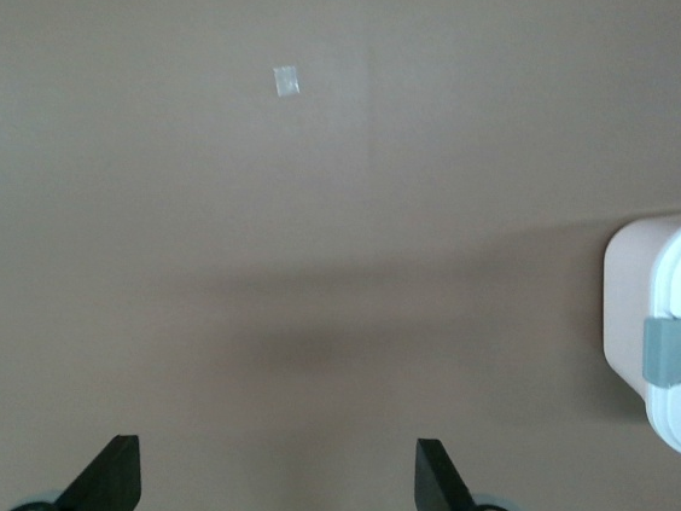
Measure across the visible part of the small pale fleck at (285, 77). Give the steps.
Actual span ≈ 3.1 cm
Edge pixels: (284, 66), (289, 95)
Apparent span = √((289 - 284)² + (95 - 66)²) = 29 px
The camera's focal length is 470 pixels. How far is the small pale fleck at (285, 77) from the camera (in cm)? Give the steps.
Distance from the camera = focal length × actual span / apparent span = 470 × 3.1 / 29 = 50.2 cm
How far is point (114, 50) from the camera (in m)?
0.53
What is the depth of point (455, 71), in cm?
51.1
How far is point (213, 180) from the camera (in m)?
0.56
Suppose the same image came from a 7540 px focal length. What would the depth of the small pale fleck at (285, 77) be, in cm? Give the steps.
Distance from the camera = focal length × actual span / apparent span = 7540 × 3.1 / 29 = 806.0 cm
